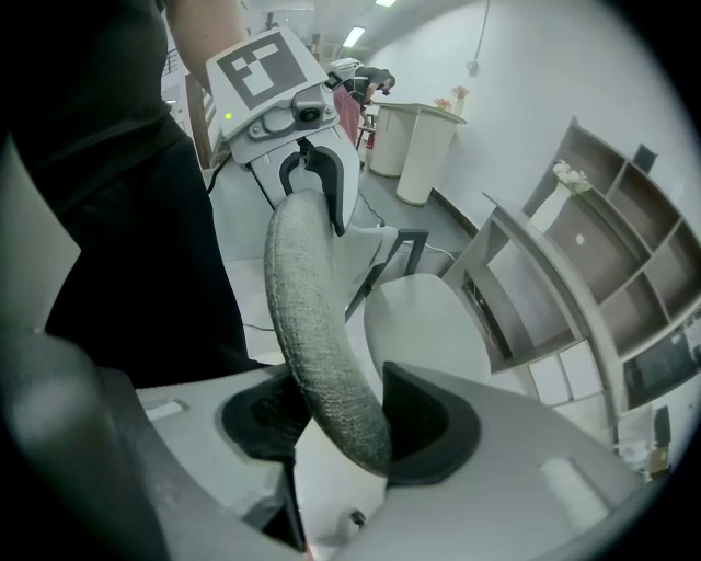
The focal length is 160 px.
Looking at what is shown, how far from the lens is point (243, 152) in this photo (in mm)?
113

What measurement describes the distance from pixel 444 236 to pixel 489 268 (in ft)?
1.269

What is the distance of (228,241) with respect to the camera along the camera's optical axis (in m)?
0.954

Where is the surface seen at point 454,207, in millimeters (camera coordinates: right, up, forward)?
(920, 639, 1268)

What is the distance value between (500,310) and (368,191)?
1.366 m

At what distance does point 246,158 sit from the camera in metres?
0.118

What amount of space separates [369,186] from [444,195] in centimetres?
73.0

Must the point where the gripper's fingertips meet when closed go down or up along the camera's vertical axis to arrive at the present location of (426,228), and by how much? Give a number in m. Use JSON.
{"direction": "up", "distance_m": 0.424}

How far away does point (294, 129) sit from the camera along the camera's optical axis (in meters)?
0.119

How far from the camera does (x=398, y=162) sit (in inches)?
63.53

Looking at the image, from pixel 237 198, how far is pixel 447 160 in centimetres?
198.1

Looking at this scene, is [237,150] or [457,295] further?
[457,295]

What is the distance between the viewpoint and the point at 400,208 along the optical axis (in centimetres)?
125.3

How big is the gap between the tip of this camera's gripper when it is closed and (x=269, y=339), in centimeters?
86.2

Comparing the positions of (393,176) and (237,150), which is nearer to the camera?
(237,150)

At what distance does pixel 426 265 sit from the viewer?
102.1 cm

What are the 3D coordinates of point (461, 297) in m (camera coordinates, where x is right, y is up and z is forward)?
(0.869, -0.144, 1.151)

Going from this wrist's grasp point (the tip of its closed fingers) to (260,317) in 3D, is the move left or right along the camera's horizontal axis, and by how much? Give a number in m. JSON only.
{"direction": "left", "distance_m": 0.489}

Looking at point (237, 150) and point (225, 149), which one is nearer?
point (237, 150)

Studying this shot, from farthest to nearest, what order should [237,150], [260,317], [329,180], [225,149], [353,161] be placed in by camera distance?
[225,149]
[260,317]
[329,180]
[353,161]
[237,150]

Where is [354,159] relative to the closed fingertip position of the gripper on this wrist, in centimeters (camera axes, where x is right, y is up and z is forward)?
(1.1, 17.8, 4.4)

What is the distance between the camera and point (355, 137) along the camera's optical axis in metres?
1.494

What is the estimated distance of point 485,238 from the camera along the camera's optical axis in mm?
723

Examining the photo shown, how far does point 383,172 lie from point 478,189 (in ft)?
3.476

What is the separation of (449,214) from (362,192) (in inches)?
32.62

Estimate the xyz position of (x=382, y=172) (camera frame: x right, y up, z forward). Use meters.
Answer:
(0.368, 1.230, 1.694)

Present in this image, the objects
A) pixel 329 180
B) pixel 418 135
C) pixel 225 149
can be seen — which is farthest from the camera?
pixel 225 149
